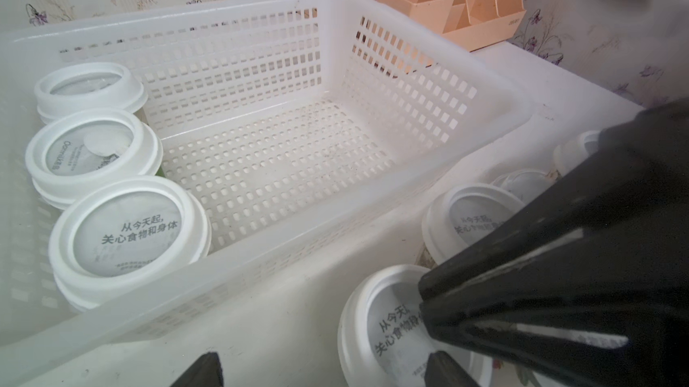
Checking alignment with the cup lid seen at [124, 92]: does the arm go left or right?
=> left
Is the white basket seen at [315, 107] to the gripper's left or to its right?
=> left
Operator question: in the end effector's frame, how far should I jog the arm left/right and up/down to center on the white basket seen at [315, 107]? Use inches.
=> left 0.5, up 1.6
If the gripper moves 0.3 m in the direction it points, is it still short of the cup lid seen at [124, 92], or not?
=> No
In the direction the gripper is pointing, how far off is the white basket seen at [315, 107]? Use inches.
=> 12.0
